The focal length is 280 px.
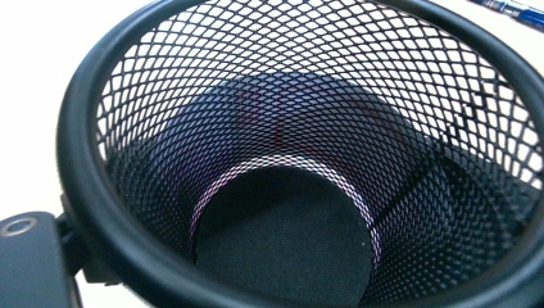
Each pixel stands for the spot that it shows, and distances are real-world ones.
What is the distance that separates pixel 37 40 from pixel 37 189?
155 millimetres

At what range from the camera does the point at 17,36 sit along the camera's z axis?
0.762 feet

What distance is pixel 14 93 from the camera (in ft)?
0.630

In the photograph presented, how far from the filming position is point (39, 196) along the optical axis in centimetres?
14.6

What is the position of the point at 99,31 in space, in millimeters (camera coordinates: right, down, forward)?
(-149, -106, 239)

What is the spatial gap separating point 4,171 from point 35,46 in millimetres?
125

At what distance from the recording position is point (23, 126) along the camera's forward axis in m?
0.174

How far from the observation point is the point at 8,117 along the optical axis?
0.179 metres

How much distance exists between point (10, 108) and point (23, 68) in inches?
1.72

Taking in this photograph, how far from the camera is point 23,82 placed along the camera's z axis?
0.198m

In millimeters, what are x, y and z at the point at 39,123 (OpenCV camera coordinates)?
(-149, -19, 176)

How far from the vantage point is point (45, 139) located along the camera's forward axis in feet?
0.555

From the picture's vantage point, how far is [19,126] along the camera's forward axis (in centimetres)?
17.4

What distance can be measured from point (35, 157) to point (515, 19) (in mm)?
409

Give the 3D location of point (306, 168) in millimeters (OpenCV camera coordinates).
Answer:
(23, 10, 188)

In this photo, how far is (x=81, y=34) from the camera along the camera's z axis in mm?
237

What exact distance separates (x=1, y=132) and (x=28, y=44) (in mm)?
99
